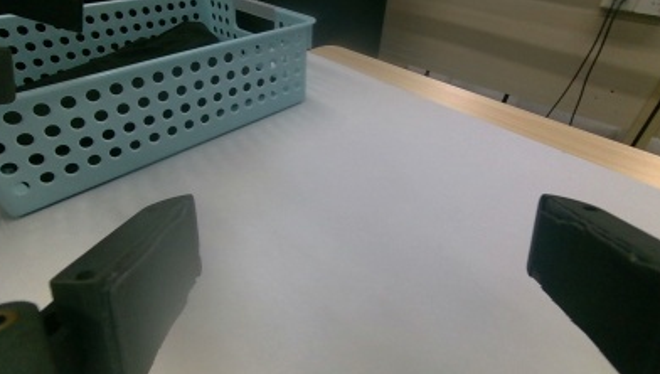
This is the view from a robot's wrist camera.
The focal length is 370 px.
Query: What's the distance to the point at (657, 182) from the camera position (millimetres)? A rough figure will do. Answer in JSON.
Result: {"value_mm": 326}
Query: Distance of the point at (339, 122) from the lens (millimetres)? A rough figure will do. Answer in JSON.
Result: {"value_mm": 359}
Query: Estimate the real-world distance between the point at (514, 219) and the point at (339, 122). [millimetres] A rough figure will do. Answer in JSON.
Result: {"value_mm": 181}
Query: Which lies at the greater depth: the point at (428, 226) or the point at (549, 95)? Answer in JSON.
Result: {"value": "point at (549, 95)"}
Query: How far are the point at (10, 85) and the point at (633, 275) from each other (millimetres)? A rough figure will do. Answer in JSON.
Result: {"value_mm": 201}
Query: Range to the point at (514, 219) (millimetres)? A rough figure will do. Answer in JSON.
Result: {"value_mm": 256}
